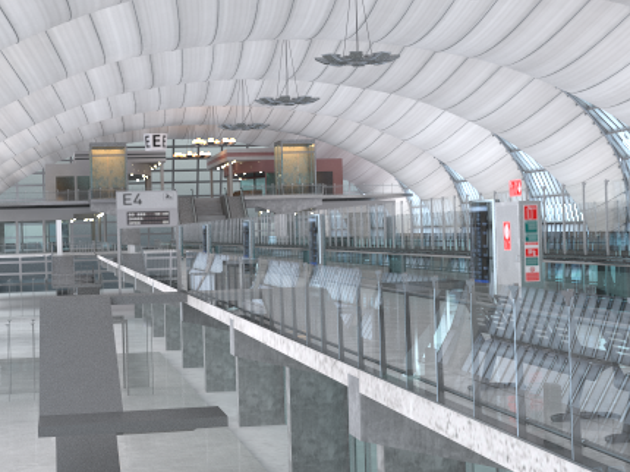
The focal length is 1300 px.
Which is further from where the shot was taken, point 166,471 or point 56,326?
point 166,471

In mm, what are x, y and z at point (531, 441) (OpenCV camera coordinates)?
(1453, 1383, 8750)

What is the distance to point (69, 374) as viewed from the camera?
2778 centimetres

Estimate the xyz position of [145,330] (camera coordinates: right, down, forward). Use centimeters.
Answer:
(-684, 382, 5261)

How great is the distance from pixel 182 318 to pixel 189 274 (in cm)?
263

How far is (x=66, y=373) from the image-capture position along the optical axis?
27832 millimetres

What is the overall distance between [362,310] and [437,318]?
107 inches

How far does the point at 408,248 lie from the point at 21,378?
2234cm

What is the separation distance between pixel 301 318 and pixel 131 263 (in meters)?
39.6

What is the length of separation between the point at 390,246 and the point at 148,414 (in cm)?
1289

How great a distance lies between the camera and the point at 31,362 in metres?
51.7

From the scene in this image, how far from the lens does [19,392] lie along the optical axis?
51.6 metres

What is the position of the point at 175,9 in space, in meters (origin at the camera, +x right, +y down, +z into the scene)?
(-6.82, -11.03, 63.18)

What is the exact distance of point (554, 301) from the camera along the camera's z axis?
826 centimetres

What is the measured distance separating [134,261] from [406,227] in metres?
20.9

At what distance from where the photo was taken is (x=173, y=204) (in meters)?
33.3

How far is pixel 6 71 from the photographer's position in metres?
62.8

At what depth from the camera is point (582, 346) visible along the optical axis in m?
7.84

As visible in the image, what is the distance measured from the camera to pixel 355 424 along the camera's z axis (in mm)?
14042
